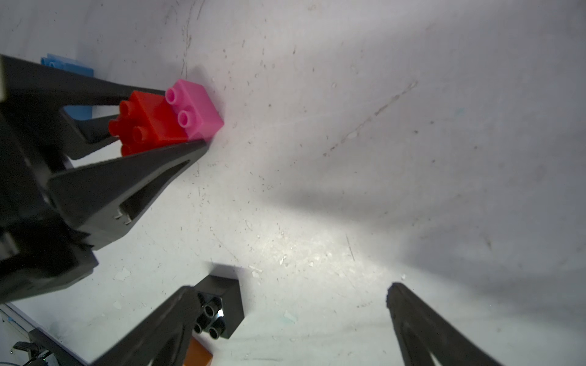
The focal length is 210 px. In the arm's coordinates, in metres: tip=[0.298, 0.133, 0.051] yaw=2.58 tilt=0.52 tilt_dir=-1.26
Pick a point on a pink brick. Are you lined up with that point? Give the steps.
Pink brick: pixel (186, 95)
Spot straight below the gripper: (315, 256)
Error right in the picture: about -0.076 m
Error up in the picture: about 0.092 m
Picture right, in the arm's axes = (cos(yaw), sin(yaw)) = (cos(2.58), sin(2.58)) = (-0.846, 0.533)
Picture up, in the arm's axes = (-sin(yaw), cos(yaw)) = (-0.533, -0.846)
Move = error right * picture right + error up * picture up = -0.076 * (-0.846, 0.533) + 0.092 * (-0.533, -0.846) = (0.015, -0.118) m
New position = tip + move = (0.298, 0.133) + (0.015, -0.118) = (0.313, 0.015) m
Length of the move = sqrt(0.015^2 + (-0.118)^2) = 0.119 m
Lined up (within 0.02 m)? 0.119 >= 0.02, so no
